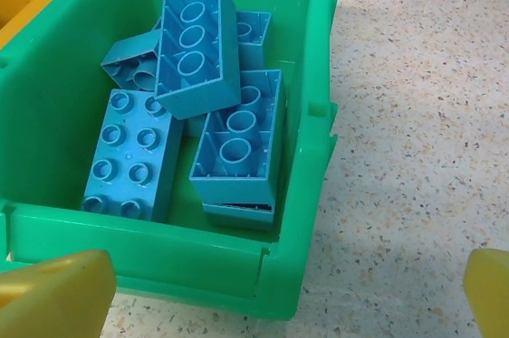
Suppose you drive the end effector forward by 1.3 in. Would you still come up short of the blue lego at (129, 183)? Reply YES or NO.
YES
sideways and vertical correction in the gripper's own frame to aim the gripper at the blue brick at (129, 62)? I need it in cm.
7.7 to the left; 2.8 up
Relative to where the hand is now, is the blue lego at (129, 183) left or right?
left
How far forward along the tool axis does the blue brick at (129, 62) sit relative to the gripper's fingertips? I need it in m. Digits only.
0.102
